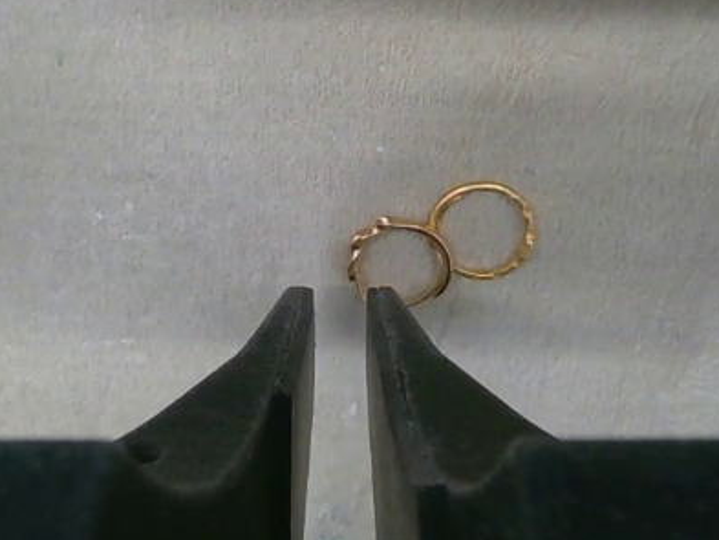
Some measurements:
Question: How far does point 606,304 lie from the point of view of this shot? A rough figure will do. Say it as you would aloud.
Answer: Seven inches.

Question: Tell me the distance from the viewpoint to point 518,418. A rough figure will do. Say it as you would aloud.
Answer: Three inches.

Question: Range to point 277,260? A rough figure will do. Say it as you would aloud.
Answer: Seven inches.

Question: How far do you reckon point 328,378 is from point 28,110? A rough figure will do. Say it as you would aloud.
Answer: Three inches.

Question: I'd like to know which is nearer the camera: point 119,44 or point 328,378.
Answer: Point 119,44.

